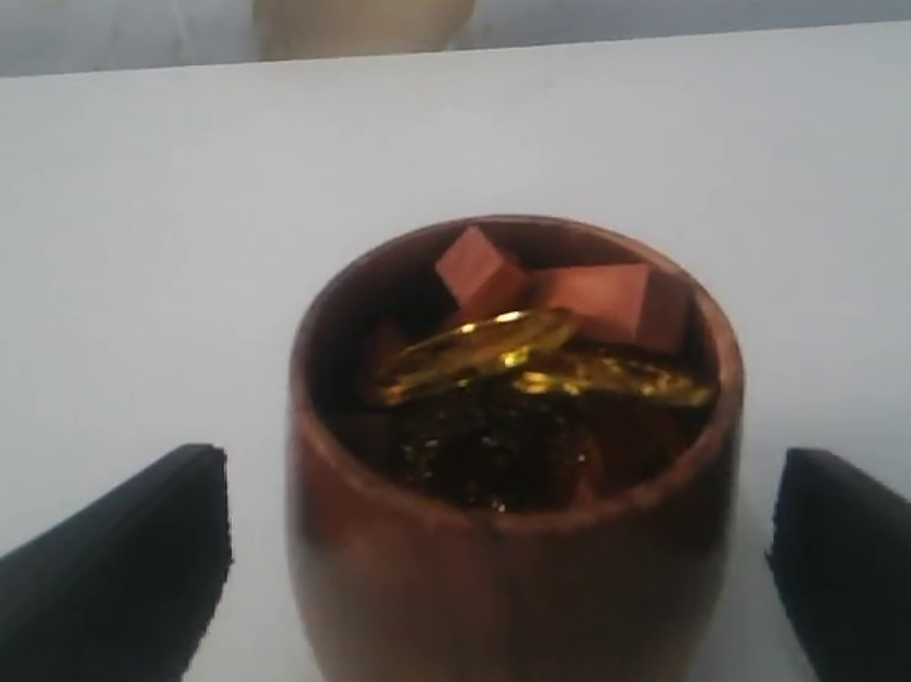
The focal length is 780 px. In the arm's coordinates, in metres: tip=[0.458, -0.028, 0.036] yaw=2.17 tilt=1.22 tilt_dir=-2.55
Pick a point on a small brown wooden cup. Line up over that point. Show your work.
Small brown wooden cup: at (517, 572)
Going straight down, the gripper lands at: (489, 658)
Gap right in the picture ≈ 0.000 m
Gap up in the picture ≈ -0.021 m (as if seen from straight overhead; perspective puts the point's pixel above the landing spot)
Picture right, in the arm's axes = (cos(yaw), sin(yaw)) = (cos(2.17), sin(2.17)) = (-0.564, 0.826)
Picture up, in the arm's axes = (-sin(yaw), cos(yaw)) = (-0.826, -0.564)
Move = gap right × picture right + gap up × picture up = 0.000 × (-0.564, 0.826) + (-0.021) × (-0.826, -0.564) = (0.017, 0.012) m
New position = tip + move = (0.458, -0.028) + (0.017, 0.012) = (0.475, -0.016) m
Length of the move = √(0.017² + 0.012²) = 0.021 m
Lined up to begin with (within 0.02 m)? 0.021 ≥ 0.02, so no
